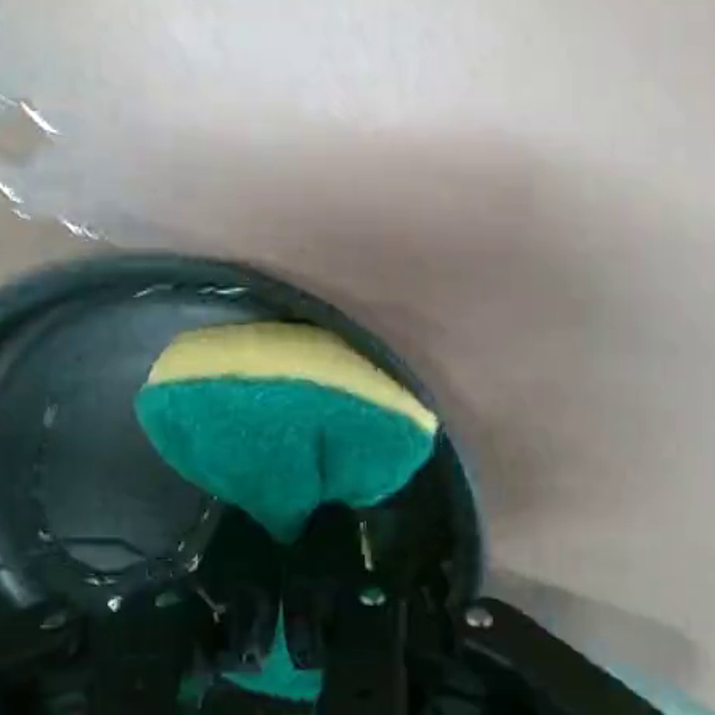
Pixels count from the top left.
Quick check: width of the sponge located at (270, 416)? Roughly 0.061 m.
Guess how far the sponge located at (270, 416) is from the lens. About 0.136 m from the camera.
